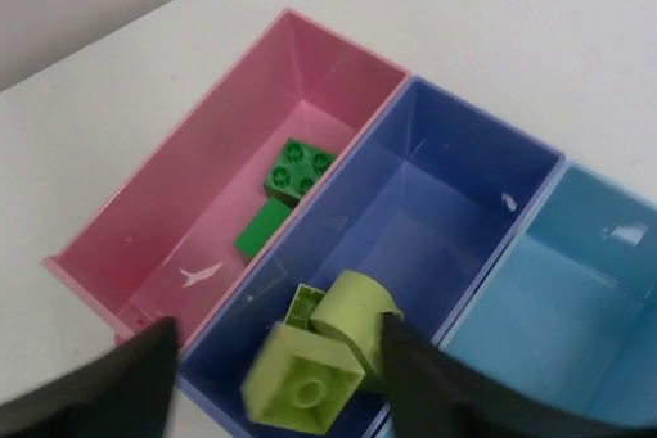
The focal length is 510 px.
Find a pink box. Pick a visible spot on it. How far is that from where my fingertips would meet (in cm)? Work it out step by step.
Where the fingertips would meet: pixel (279, 326), depth ≈ 14.9 cm
Pink box: pixel (153, 257), depth ≈ 27.5 cm
Forward = object depth - fingertip depth = 27.5 - 14.9 = 12.6 cm
Right of the fingertips ≈ -7.2 cm
Down from the fingertips ≈ -2.1 cm
Straight-line distance = √(forward² + right² + down²) = √(12.6² + (-7.2)² + (-2.1)²) = 14.7 cm
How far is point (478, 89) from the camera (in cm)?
30.2
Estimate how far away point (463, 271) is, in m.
0.26
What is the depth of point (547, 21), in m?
0.31
